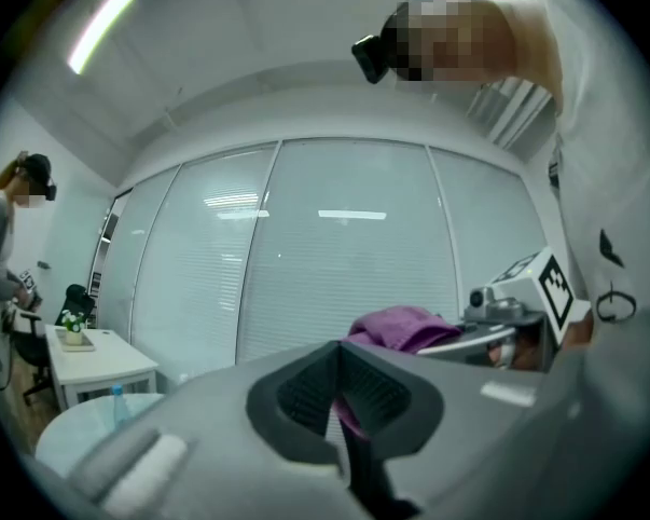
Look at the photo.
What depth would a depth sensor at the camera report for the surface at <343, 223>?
~84.9 centimeters
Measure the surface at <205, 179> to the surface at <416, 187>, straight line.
~158.6 centimeters
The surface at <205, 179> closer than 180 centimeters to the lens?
yes
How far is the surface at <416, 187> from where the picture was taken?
~88.0 centimeters
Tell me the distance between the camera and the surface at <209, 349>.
~71.3 centimeters
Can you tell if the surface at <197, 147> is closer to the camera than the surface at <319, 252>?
no
